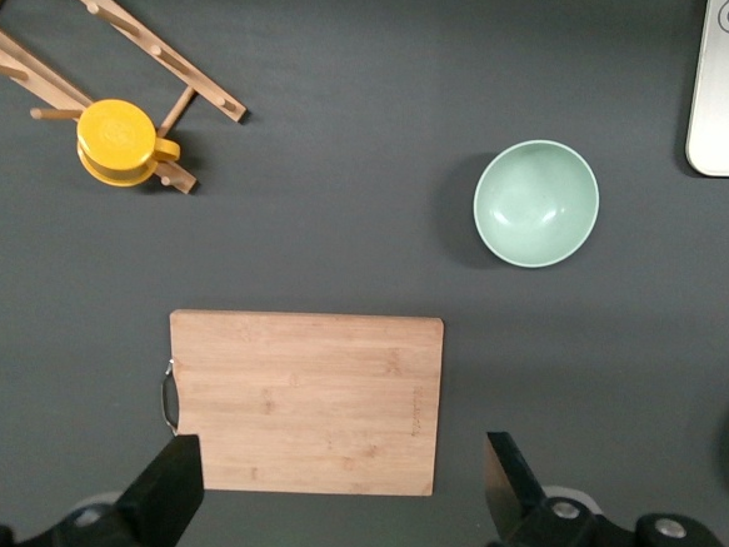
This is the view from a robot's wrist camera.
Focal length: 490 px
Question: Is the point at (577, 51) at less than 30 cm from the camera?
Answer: no

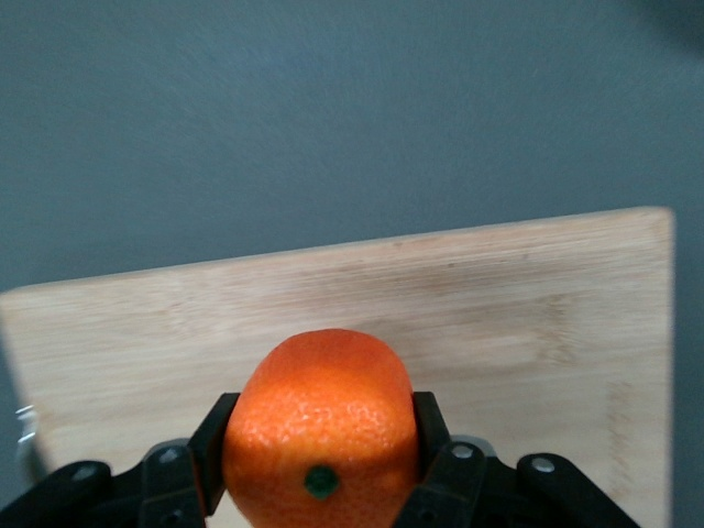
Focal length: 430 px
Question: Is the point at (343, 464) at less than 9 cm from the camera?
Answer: no

